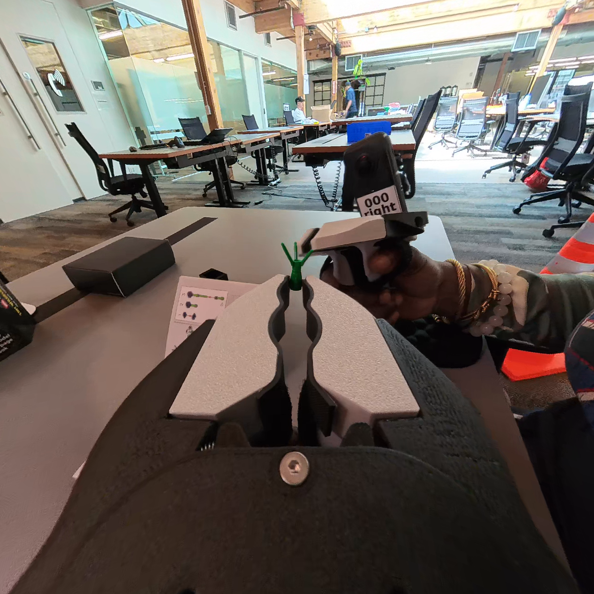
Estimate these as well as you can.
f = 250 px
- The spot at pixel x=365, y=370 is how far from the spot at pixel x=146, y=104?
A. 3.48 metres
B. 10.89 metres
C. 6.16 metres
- C.
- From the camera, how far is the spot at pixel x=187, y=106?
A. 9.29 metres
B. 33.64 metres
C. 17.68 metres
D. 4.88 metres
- D.
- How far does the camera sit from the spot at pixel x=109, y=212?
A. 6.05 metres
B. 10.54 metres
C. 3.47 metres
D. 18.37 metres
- C.
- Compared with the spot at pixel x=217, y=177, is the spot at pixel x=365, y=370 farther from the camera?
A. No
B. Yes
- A.
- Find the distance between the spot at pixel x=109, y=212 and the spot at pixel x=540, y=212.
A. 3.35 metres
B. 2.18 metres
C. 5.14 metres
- C.
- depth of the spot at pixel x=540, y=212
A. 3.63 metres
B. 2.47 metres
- B.
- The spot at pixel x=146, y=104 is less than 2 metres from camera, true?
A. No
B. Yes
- A.
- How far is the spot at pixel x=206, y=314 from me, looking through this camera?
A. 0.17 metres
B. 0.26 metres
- B.
